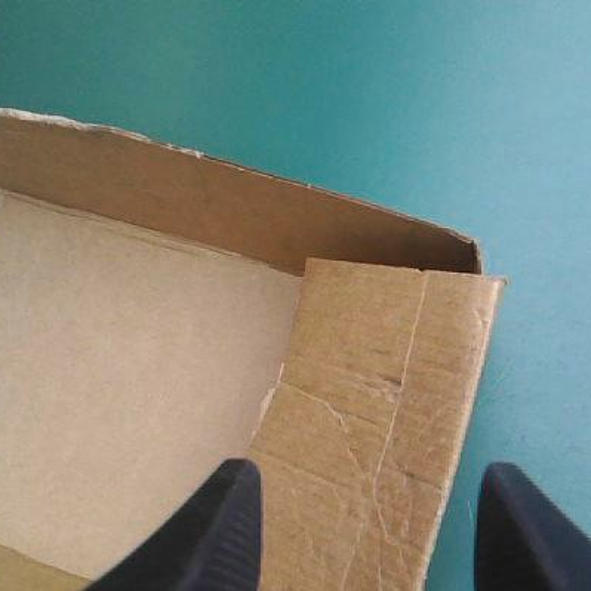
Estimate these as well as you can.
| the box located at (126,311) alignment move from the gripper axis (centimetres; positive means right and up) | -12.1, -5.5 |
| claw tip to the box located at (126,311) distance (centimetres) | 28.2 |
